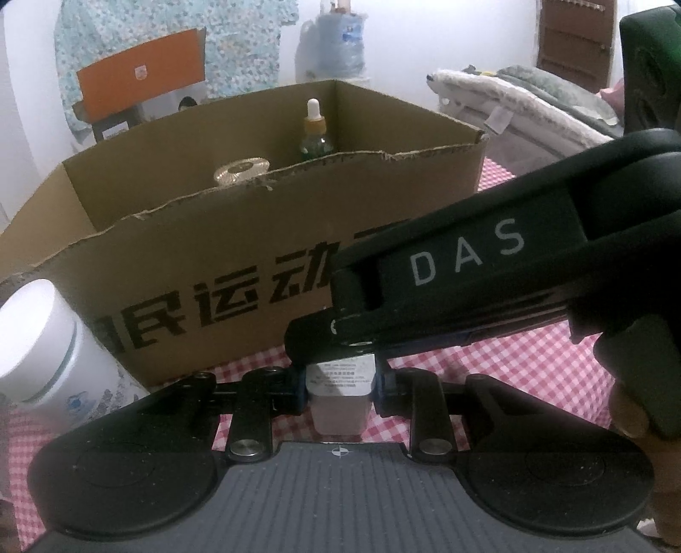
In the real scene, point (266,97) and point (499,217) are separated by 30.5 cm, point to point.
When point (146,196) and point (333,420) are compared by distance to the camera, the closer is point (333,420).
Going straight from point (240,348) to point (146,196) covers 22.3 cm.
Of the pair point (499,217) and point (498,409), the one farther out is point (498,409).
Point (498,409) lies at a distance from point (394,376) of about 4.1 cm.
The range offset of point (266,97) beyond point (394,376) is 17.1 cm.
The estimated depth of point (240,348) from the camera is 17.7 cm.
